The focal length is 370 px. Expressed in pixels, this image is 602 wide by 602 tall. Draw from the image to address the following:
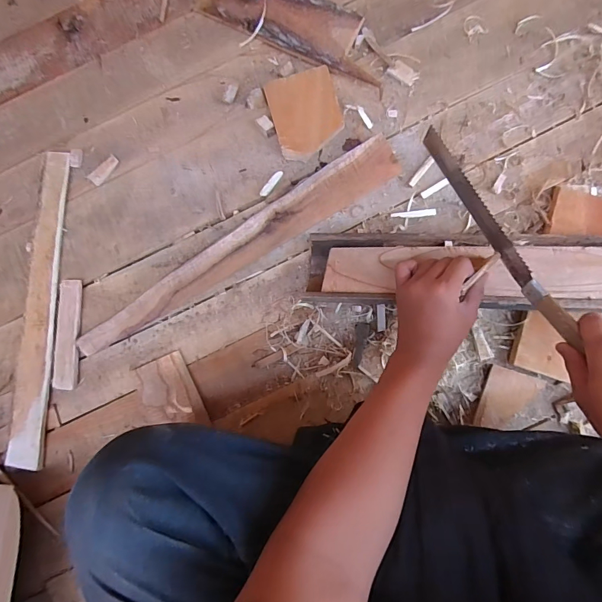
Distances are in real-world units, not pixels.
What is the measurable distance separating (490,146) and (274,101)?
30.4 centimetres

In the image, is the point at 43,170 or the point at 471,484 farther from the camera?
the point at 43,170

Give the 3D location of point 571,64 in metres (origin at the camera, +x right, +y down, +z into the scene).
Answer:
(0.368, -0.322, 0.509)

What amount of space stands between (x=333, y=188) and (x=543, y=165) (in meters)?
0.283

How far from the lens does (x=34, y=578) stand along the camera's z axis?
0.494 meters

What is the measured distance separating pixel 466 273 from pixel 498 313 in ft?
0.504

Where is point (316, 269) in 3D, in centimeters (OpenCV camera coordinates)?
(2.1, -4.2, 51.0)

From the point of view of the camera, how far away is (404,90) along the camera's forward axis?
20.63 inches

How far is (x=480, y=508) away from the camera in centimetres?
32.7

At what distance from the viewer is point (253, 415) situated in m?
0.508

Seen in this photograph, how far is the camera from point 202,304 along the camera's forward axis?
1.726 feet

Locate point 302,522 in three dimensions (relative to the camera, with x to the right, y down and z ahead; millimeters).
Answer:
(1, 168, 284)

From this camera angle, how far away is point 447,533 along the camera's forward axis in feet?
1.078

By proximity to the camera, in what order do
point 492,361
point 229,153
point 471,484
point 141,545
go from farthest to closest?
point 229,153, point 492,361, point 471,484, point 141,545

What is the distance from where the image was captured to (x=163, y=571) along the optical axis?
27.4cm

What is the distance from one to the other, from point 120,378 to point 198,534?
1.014 ft

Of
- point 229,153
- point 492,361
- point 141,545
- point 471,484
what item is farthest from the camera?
point 229,153

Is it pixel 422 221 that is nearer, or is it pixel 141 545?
pixel 141 545

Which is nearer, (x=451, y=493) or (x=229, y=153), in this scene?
(x=451, y=493)

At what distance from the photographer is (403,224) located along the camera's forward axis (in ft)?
1.670

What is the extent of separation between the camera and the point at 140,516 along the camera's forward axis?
0.273 meters

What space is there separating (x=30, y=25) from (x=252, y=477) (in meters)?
0.717

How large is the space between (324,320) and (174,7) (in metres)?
0.513
